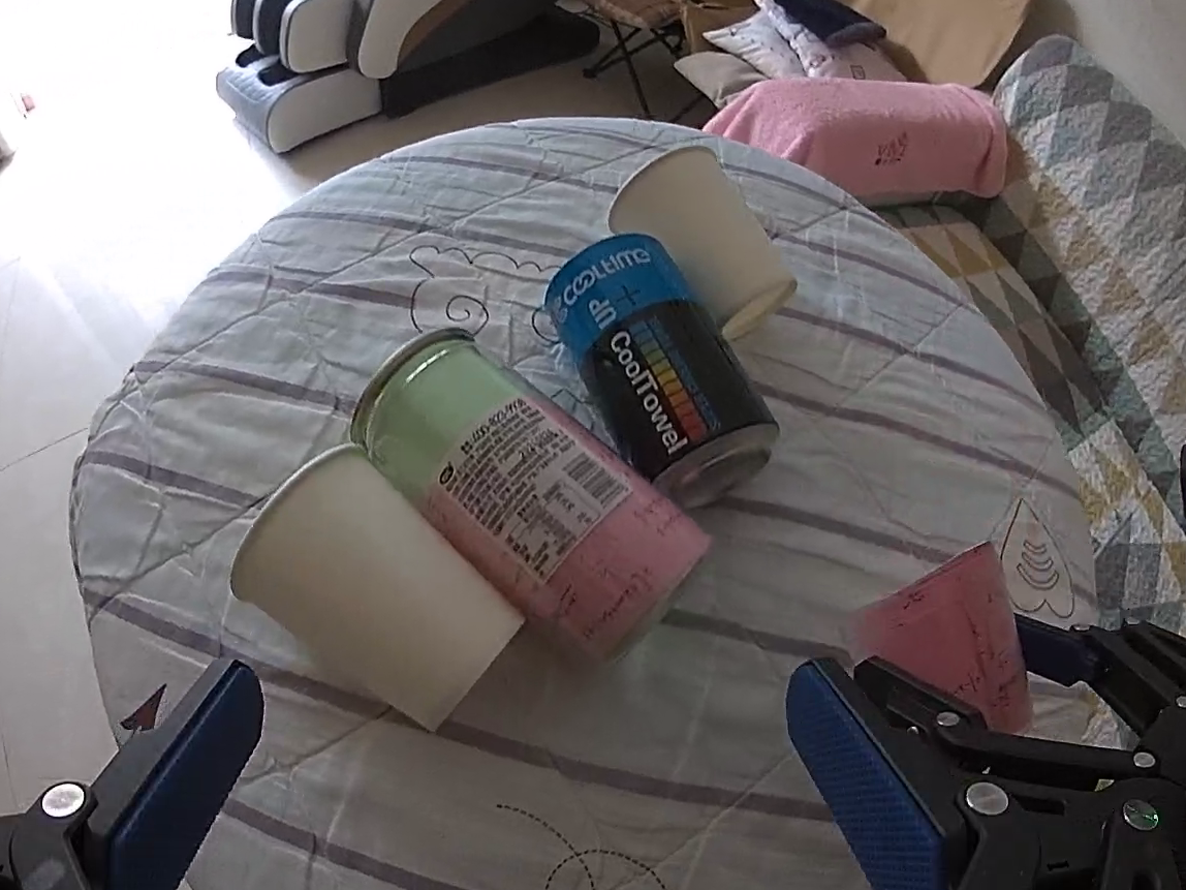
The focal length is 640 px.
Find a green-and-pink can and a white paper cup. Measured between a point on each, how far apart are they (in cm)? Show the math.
Green-and-pink can: pixel (534, 503), depth ≈ 20.9 cm
White paper cup: pixel (369, 586), depth ≈ 19.9 cm
Difference across the image ≈ 5.9 cm
Depth difference = 20.9 - 19.9 = 1.0 cm
Total distance = √(difference across the image² + depth difference²) = √(5.9² + 1.0²) = 6.0 cm
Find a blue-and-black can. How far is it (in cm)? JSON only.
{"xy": [657, 369], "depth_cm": 24.5}
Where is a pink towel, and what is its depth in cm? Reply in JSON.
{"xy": [874, 131], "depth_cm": 74.7}
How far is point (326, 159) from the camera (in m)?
1.517
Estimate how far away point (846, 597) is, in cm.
25.9
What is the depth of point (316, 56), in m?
1.326
